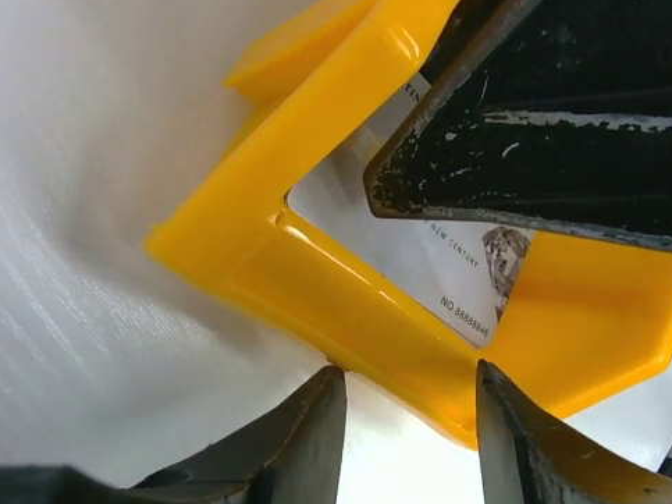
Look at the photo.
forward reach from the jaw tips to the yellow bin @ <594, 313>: 3 cm
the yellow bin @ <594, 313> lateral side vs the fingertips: Right
